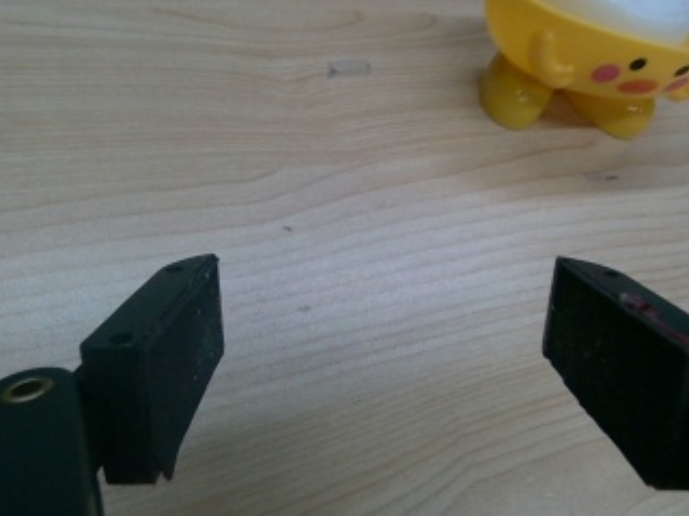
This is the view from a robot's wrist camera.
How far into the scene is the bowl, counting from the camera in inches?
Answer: 6.8 in
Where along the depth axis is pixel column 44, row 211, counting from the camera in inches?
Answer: 5.8 in
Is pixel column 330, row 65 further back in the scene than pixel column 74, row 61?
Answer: Yep
